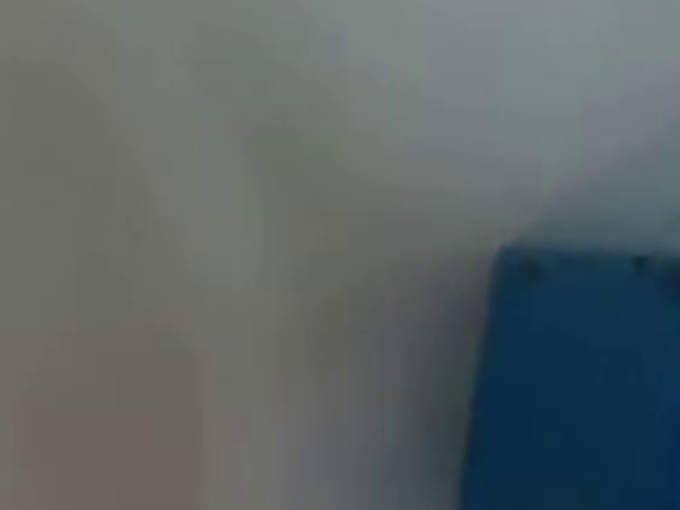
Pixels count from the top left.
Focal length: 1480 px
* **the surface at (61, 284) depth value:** 5.3 in.
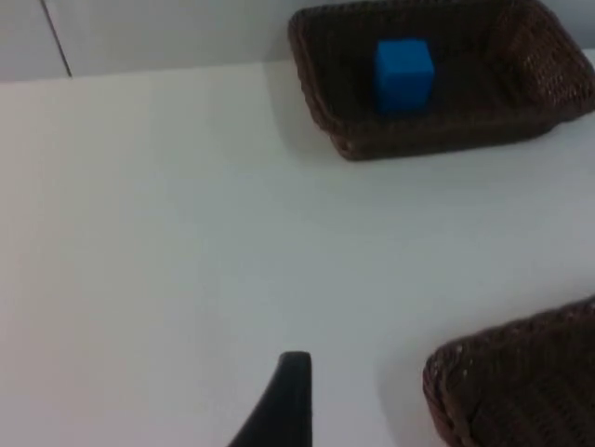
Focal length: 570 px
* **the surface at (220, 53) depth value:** 25.5 in.
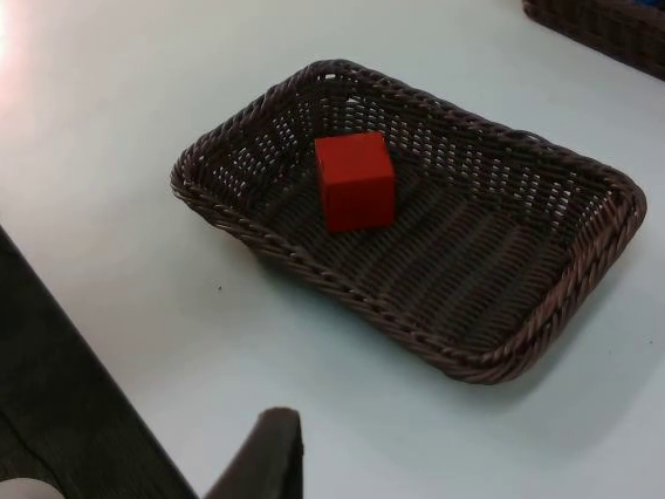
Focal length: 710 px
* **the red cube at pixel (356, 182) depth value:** 19.3 in.
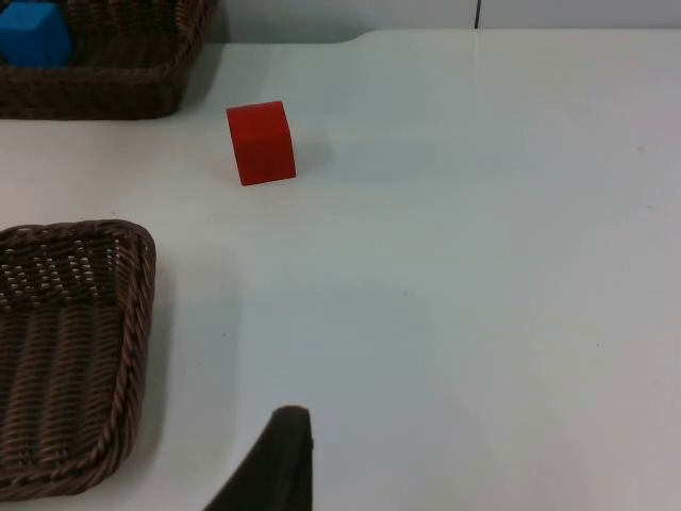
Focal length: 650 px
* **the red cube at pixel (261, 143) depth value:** 21.0 in.
